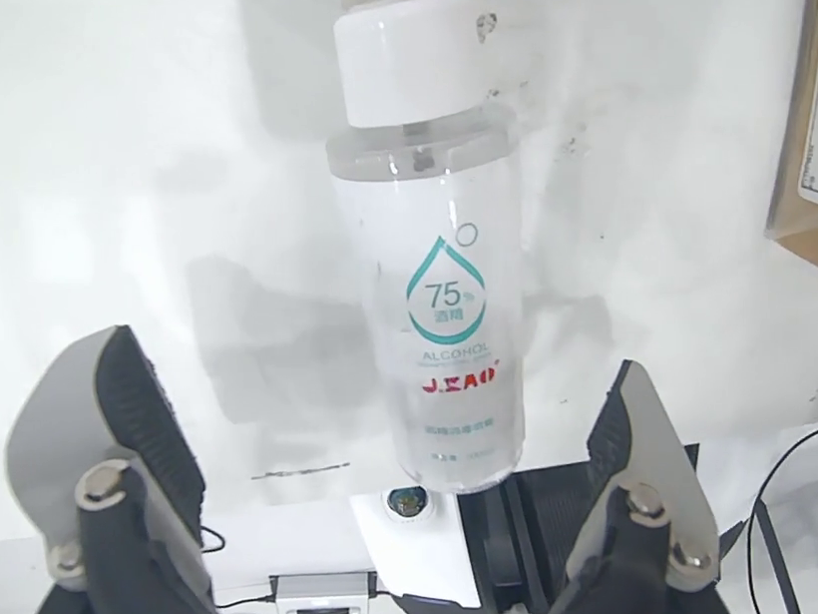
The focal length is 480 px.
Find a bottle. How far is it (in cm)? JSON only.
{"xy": [427, 155], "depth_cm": 8.5}
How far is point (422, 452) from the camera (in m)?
0.13
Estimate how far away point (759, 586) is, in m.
1.36
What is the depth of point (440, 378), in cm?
11.0
